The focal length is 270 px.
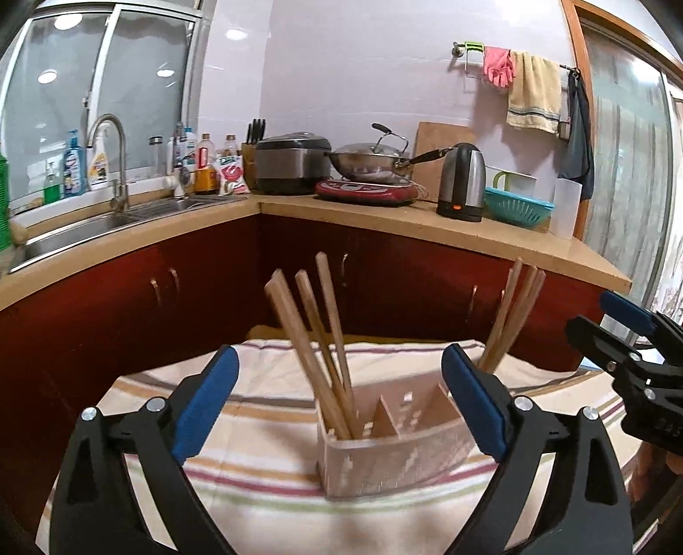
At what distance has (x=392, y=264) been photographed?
69.9 cm

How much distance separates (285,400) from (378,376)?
0.160 meters

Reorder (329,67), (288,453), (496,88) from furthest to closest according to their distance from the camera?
1. (329,67)
2. (496,88)
3. (288,453)

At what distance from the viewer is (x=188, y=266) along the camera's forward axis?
2.096 ft

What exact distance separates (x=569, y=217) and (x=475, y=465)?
2.936 ft

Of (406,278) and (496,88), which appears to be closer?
(406,278)

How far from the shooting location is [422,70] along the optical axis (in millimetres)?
914

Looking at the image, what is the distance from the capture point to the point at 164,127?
39.63 inches

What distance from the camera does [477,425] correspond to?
77 mm

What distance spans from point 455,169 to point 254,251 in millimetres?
680

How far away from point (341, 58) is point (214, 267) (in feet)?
3.906

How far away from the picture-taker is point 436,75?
0.895m

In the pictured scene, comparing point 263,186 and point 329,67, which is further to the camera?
point 329,67

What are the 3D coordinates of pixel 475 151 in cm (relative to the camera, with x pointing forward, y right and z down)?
(65.3, 38.9, -36.5)

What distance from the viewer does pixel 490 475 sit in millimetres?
235

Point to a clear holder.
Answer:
[398, 448]

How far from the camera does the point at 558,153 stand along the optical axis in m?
0.766

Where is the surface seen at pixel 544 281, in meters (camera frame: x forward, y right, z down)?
(0.519, 0.491, 0.010)
